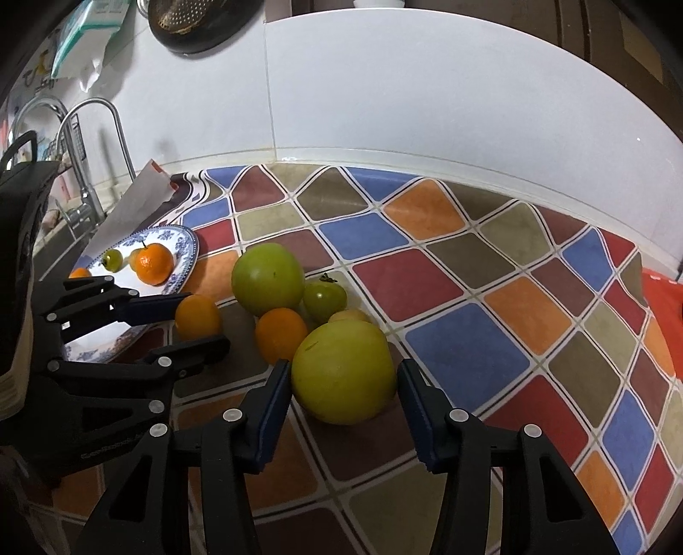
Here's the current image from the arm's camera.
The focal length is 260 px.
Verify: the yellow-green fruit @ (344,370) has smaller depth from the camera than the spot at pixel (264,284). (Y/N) Y.
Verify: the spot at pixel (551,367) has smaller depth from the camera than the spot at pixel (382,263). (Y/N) Y.
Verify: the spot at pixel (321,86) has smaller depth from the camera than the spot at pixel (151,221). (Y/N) Y.
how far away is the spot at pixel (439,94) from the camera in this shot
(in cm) 20.6
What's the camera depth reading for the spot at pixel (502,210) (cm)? 23.5
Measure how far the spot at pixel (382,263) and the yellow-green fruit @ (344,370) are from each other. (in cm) 13.6
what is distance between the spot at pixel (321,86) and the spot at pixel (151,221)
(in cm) 30.7
